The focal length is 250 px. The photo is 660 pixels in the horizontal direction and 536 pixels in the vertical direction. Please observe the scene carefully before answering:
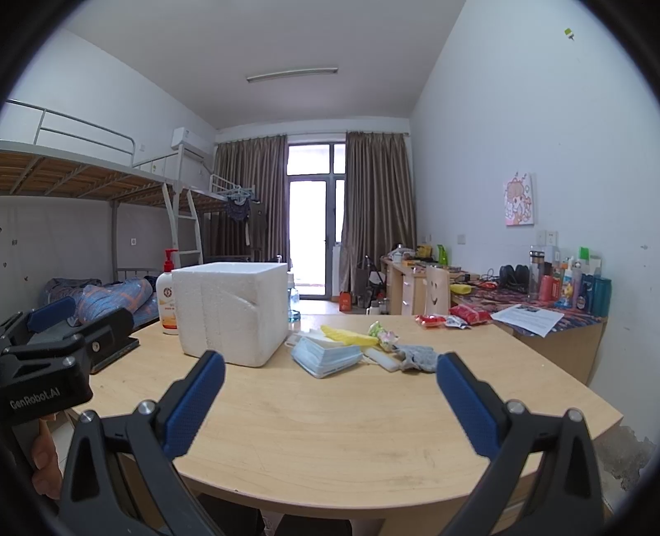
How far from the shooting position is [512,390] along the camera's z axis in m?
0.274

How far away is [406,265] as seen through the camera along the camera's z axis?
2.279 meters

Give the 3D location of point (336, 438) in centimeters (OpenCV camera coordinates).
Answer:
(0.6, 16.4, 22.8)

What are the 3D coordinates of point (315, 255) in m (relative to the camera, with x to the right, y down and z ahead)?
(-0.236, -0.402, 3.971)

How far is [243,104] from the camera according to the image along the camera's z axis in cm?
291.0

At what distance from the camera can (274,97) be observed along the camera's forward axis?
2811mm

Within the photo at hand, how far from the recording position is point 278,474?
0.173 m

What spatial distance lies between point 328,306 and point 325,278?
56.2 cm

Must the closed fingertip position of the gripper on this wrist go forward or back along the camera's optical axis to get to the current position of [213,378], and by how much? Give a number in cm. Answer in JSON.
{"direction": "back", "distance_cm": 3.7}

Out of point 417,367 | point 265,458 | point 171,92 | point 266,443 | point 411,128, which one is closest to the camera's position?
point 265,458

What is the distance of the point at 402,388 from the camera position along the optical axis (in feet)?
1.060

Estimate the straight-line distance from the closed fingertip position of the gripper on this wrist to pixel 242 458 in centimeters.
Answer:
16.8

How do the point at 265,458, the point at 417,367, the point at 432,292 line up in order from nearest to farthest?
the point at 265,458 → the point at 417,367 → the point at 432,292

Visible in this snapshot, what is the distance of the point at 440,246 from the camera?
7.830 feet

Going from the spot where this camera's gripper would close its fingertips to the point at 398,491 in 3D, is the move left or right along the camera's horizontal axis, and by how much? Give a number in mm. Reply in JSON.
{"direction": "right", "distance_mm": 56}

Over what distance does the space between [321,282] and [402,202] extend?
176.3 centimetres

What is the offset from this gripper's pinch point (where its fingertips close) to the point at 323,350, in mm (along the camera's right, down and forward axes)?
(-12, 64, 227)

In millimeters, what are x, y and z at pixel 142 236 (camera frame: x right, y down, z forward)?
(-2204, -527, 2332)

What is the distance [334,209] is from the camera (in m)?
3.813

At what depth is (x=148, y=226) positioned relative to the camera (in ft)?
7.916

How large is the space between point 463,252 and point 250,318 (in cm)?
205.0

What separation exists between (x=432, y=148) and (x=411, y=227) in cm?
130.8

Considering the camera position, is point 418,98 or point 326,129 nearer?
point 418,98

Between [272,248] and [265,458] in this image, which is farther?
[272,248]

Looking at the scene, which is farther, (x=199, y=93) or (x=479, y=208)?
(x=199, y=93)

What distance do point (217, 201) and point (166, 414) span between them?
10.044ft

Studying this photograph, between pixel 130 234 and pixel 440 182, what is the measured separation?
3476mm
